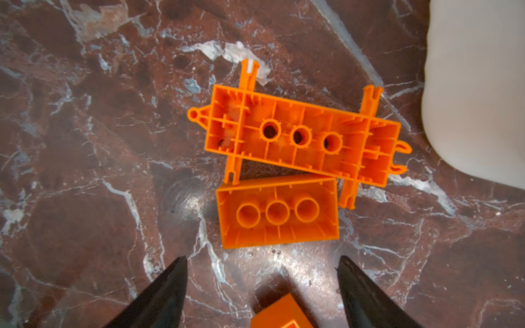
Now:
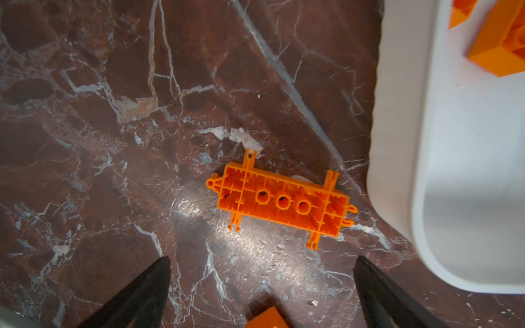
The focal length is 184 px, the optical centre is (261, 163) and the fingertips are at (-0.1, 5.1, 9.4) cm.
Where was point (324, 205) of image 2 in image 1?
[363, 138]
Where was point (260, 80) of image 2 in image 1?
out of view
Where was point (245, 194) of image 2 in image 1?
[244, 127]
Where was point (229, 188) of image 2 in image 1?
[221, 120]
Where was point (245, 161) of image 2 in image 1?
[242, 78]
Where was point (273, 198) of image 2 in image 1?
[285, 131]
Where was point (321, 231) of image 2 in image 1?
[360, 178]
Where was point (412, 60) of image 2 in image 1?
out of view
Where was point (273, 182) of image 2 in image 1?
[284, 106]
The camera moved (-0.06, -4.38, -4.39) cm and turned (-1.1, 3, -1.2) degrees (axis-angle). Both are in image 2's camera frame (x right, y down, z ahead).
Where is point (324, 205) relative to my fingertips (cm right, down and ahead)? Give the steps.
Same point in image 1: (363, 138)
Lens distortion: small
Corrected for the turn = (363, 138) rotated by (1.1, -3, 1.2) degrees = (352, 137)
Parallax in y = 137 - 205 = -68 px
Pixels from centre = 137 - 163 = -26 px
Depth = (focal length · move down - pixels from centre · move ahead) / parallax = (184 · (-4.38) - (-26) · (-4.39)) / (-68) = (-805.92 - 114.14) / (-68) = -920.06 / (-68) = 13.5 cm
Right of the camera ≈ 4.6 cm
Down from the camera ≈ 2.9 cm
From the fingertips = (right, down, depth) - fingertips = (4.6, 2.9, 13.5) - (-0.1, 5.1, 9.4) = (4.7, -2.2, 4.1) cm
Would closing now pinch that exact spot? no
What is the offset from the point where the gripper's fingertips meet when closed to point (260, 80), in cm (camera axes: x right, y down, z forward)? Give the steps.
Same point in image 1: out of view, so can't triangulate
Depth ≈ 14.9 cm
Right of the camera ≈ -0.1 cm
Down from the camera ≈ -6.2 cm
From the fingertips = (right, down, depth) - fingertips = (-0.1, -6.2, 14.9) - (-0.1, 5.1, 9.4) = (0.0, -11.3, 5.5) cm
Would closing now pinch that exact spot? no
